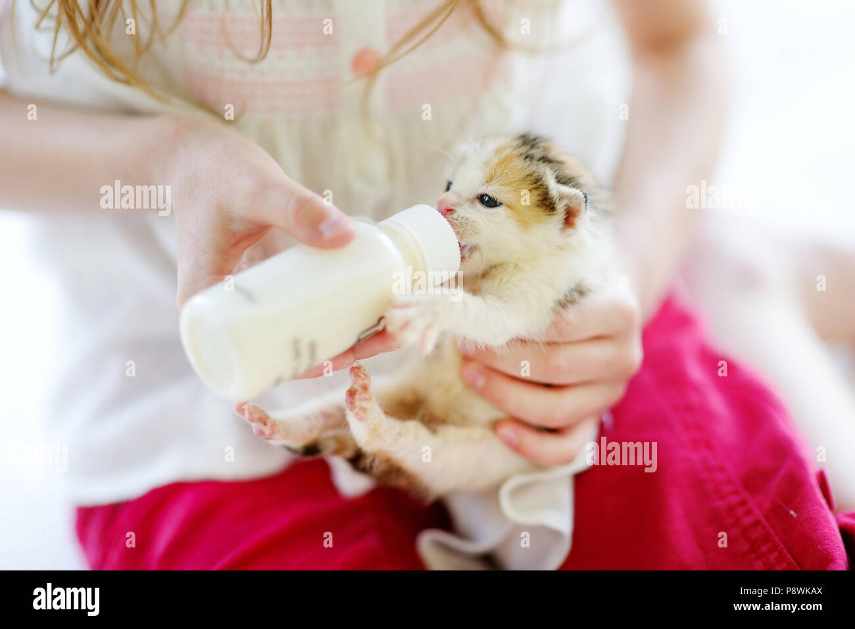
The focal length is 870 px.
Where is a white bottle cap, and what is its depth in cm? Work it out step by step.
Location: (430, 237)
Opposite edges: (407, 209), (458, 269)
Size in the image = √((458 - 407)² + (269 - 209)²) = 79 px
Physical size ≈ 2.6 cm
Distance from the camera = focal length × physical size / size in the image = 870 × 2.6 / 79 = 28.6 cm
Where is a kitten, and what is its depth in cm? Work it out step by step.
Location: (495, 308)
Opposite edges: (369, 472), (572, 159)
Size in the image = √((572 - 369)² + (472 - 159)²) = 373 px
Physical size ≈ 15.1 cm
Distance from the camera = focal length × physical size / size in the image = 870 × 15.1 / 373 = 35.2 cm
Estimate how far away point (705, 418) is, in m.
0.408
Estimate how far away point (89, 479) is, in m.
0.411
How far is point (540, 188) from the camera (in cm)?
34.6
